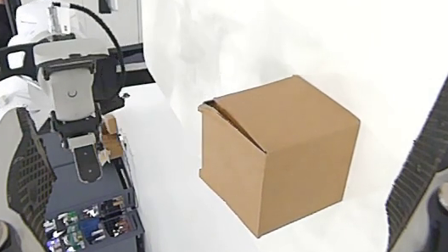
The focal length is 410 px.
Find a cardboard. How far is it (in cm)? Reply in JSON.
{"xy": [278, 146], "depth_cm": 26.6}
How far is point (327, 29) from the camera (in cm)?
30.5
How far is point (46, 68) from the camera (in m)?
0.388
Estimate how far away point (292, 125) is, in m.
0.286
